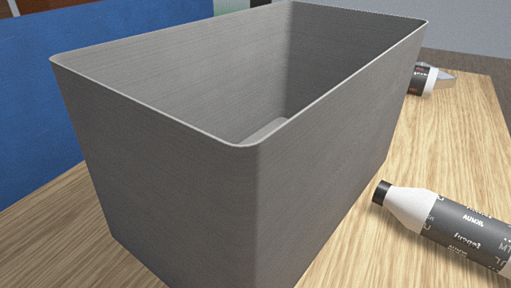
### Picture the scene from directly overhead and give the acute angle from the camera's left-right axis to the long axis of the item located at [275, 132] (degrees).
52°.

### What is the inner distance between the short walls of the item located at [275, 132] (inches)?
14 inches.

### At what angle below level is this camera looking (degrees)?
34°.

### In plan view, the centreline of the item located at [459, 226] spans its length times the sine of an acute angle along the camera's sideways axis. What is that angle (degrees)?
51°.

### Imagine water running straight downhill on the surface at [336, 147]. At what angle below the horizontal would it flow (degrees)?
90°.

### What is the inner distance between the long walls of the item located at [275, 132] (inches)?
8 inches.

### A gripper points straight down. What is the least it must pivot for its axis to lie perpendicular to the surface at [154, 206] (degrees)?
90°.

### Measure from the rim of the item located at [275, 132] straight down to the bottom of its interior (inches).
8 inches.

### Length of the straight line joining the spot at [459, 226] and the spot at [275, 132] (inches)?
11 inches.

